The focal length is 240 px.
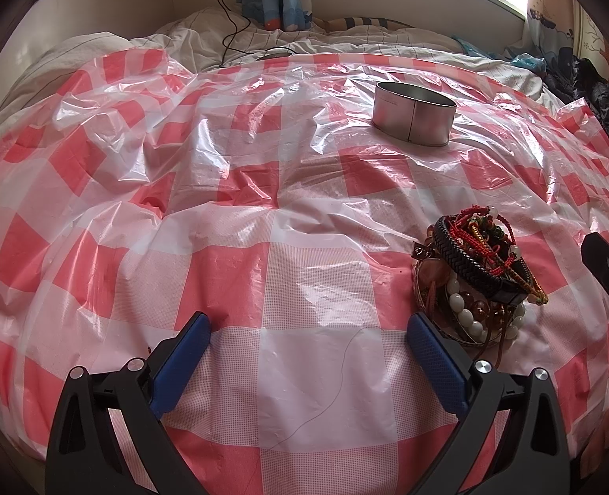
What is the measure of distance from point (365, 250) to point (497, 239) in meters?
0.094

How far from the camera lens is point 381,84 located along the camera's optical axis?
0.786 feet

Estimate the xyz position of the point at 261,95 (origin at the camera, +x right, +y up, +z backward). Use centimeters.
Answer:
(-5.8, 20.4, -27.9)

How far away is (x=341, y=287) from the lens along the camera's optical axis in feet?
0.405

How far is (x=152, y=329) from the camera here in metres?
0.111

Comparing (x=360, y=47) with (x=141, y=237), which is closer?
(x=141, y=237)

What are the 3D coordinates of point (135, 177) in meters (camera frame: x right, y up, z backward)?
(-0.185, 0.076, -0.211)

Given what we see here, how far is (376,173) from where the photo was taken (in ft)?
0.598

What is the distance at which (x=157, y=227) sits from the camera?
0.568 ft

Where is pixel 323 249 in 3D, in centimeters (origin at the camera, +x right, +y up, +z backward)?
(1.1, -0.1, -14.5)

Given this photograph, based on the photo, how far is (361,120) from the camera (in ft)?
0.789

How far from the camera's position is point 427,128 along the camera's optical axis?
208 millimetres

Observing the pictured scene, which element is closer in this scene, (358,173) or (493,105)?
(358,173)

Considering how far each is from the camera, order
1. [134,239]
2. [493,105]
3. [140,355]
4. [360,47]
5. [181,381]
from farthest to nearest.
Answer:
[360,47] > [493,105] > [134,239] > [140,355] > [181,381]

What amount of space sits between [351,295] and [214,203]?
0.442ft

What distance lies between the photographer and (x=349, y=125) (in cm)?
23.1

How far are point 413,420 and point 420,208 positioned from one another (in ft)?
0.465

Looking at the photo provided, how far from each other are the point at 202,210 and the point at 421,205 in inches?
6.55

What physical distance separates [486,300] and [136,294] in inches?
8.01

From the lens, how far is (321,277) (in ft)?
0.418

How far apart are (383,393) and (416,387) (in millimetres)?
16

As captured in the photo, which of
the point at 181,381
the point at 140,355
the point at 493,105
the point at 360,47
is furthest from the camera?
the point at 360,47
